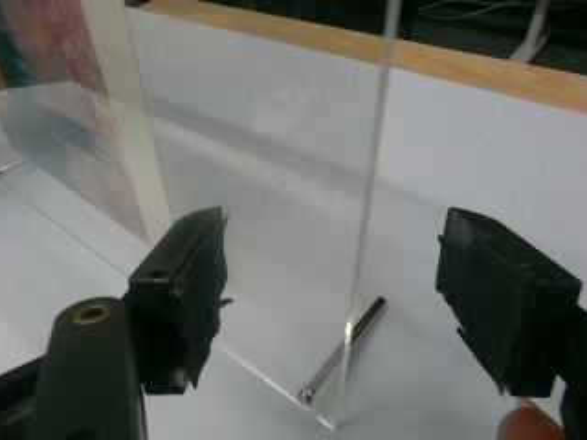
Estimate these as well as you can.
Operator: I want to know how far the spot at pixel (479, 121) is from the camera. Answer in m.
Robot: 0.309
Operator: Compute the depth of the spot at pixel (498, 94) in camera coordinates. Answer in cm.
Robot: 32.9
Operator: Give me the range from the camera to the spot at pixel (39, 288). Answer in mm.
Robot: 252
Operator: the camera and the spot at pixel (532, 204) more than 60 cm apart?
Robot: Nope
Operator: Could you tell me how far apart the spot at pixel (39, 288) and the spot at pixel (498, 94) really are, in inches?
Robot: 14.6
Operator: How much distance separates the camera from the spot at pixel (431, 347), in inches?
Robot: 7.8
